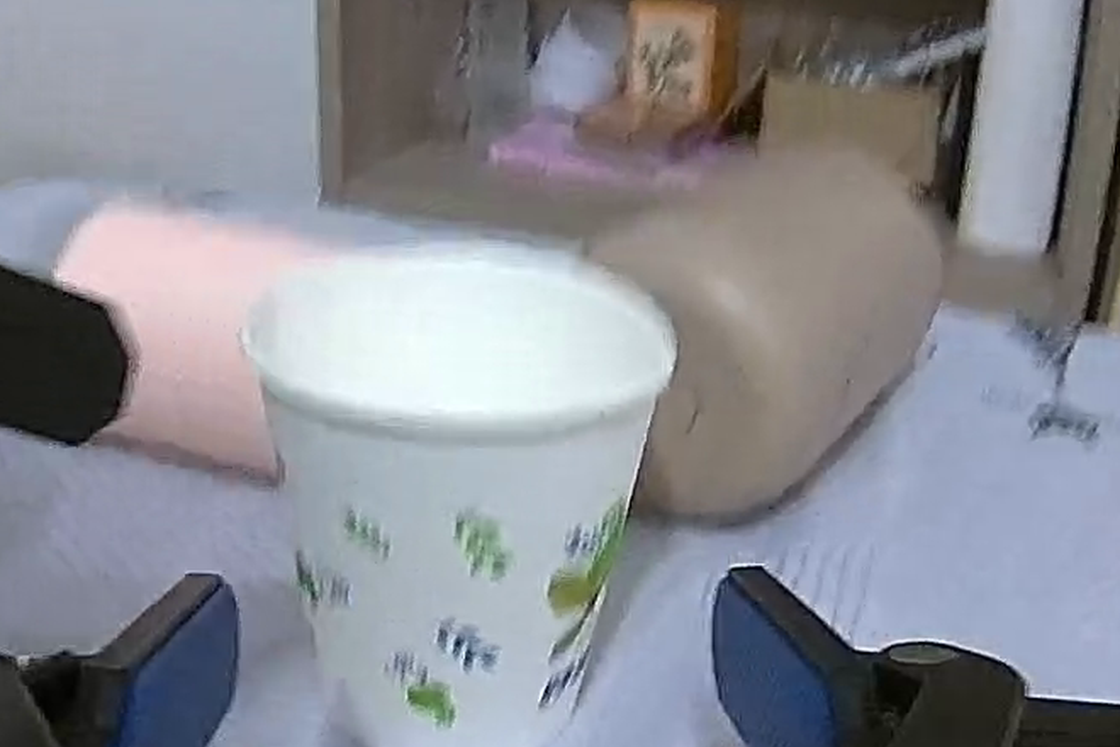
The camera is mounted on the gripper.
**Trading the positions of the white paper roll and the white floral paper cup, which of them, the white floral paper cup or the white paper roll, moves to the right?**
The white floral paper cup

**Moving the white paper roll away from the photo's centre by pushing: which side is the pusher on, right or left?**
Left

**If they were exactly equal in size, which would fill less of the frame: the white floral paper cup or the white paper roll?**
The white paper roll

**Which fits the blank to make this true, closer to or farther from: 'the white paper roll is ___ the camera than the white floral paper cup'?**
Farther from

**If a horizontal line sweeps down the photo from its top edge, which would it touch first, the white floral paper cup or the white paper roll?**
The white paper roll

